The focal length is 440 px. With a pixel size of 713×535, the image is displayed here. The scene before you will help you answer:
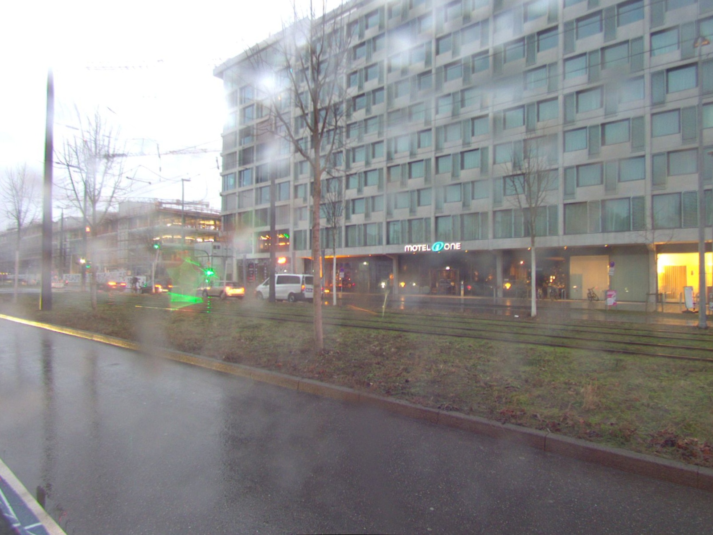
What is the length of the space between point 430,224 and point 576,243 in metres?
13.0

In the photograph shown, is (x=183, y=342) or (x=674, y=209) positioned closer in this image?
(x=183, y=342)

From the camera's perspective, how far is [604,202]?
110 ft

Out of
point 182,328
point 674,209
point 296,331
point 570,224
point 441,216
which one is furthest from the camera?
point 441,216

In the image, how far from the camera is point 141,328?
11.5 meters

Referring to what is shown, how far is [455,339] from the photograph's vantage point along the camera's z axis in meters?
9.10

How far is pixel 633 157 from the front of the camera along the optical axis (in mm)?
32329

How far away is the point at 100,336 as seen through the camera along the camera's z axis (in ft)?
32.7

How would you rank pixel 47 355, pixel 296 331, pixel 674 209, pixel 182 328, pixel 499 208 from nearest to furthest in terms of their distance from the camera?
pixel 47 355
pixel 296 331
pixel 182 328
pixel 674 209
pixel 499 208

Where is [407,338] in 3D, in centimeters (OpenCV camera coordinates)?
(108, 148, 957)

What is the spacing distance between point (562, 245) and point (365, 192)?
2109 centimetres

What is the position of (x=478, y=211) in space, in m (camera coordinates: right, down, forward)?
(10.87, -4.87, 39.66)

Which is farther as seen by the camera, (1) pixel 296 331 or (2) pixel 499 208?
(2) pixel 499 208

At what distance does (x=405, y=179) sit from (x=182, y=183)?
21.6 meters

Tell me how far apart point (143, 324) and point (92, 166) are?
5.37 m

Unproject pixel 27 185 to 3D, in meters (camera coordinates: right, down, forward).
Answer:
(-15.82, -3.86, 21.13)

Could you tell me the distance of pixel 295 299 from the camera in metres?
27.2

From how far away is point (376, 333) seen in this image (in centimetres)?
1027

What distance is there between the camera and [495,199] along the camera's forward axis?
127 feet

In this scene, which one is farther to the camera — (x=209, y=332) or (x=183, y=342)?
(x=209, y=332)

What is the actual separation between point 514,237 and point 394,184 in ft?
45.1

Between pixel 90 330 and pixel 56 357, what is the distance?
3416 millimetres

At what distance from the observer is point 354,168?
8282mm
